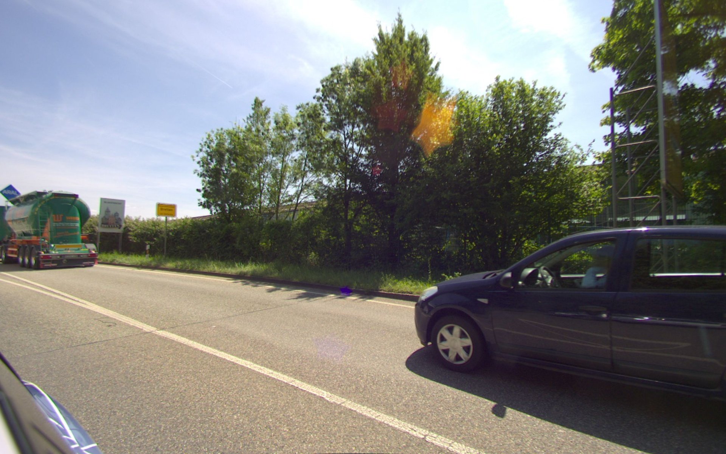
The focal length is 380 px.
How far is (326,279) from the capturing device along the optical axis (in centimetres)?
1095

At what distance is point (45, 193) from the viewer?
17.4m

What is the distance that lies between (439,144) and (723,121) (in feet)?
22.7

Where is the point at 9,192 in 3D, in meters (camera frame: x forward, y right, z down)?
(46.06, -42.48, -3.89)

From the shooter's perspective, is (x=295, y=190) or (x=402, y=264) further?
(x=295, y=190)

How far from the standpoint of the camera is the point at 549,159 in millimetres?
10556

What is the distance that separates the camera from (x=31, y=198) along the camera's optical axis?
18761 mm

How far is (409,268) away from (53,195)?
666 inches

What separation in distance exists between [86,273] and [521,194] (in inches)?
749

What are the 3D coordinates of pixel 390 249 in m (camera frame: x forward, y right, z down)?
(14.82, 1.28, 0.91)

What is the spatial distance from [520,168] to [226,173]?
681 inches

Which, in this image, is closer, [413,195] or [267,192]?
[413,195]

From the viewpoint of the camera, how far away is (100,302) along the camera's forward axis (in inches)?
345

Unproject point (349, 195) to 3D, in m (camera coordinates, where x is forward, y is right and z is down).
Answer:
(15.01, -0.31, -1.19)

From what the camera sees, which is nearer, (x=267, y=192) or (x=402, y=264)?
(x=402, y=264)

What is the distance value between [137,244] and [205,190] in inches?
277

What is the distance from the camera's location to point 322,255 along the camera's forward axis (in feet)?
52.6

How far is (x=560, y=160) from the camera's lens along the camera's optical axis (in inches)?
407

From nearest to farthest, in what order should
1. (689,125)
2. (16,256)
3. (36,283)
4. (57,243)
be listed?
1. (689,125)
2. (36,283)
3. (57,243)
4. (16,256)

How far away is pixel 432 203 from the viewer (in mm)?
12058

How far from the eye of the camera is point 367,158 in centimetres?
1684

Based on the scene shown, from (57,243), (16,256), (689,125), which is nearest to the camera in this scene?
(689,125)

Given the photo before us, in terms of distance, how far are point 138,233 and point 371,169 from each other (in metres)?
19.2
